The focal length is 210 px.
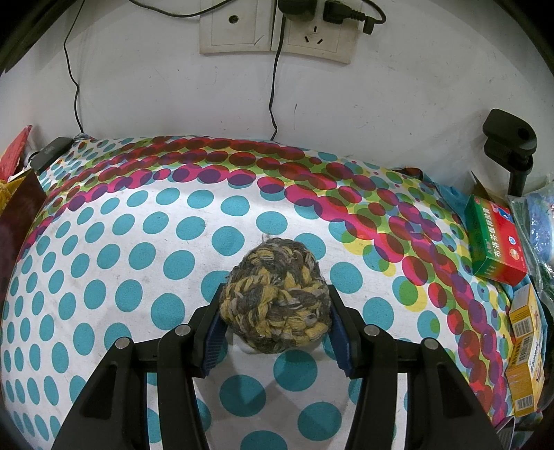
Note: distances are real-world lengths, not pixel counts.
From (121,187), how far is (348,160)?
0.883 feet

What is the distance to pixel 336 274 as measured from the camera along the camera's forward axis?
141 millimetres

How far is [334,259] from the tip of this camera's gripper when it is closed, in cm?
4.9

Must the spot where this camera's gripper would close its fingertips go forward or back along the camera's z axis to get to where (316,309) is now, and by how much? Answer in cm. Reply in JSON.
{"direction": "back", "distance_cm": 4.7}

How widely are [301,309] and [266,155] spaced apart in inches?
7.63

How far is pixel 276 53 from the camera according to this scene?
0.167 metres

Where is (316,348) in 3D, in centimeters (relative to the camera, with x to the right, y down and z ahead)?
(2.3, 6.5, 10.9)

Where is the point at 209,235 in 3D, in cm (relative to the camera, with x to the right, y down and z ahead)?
(-5.0, 0.0, 15.4)

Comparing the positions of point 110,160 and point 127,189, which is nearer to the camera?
point 127,189

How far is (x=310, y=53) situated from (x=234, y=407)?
0.296 metres

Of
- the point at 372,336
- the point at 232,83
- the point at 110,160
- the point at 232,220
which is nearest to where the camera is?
the point at 372,336

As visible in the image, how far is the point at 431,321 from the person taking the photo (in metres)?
0.118

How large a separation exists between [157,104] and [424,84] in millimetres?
344

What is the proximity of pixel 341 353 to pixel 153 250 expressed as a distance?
0.142m

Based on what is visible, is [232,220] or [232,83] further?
[232,83]

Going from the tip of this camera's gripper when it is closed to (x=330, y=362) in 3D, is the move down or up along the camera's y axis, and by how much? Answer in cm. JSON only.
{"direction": "down", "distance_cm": 3.6}

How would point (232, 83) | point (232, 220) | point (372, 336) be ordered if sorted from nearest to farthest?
point (372, 336), point (232, 220), point (232, 83)

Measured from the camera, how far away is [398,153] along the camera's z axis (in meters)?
0.230

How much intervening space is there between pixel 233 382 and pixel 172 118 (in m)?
0.313

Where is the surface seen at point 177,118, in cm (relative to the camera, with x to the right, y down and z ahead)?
(-13.8, -16.4, 24.4)

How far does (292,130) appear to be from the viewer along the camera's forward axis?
240 mm

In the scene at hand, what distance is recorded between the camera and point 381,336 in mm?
67

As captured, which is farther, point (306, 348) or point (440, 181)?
point (440, 181)

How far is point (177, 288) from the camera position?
0.126 metres

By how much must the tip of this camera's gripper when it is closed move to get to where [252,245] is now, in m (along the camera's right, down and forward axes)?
(-0.018, -0.029, 0.022)

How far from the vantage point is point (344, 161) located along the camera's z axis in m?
0.239

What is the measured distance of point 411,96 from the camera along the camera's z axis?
168 mm
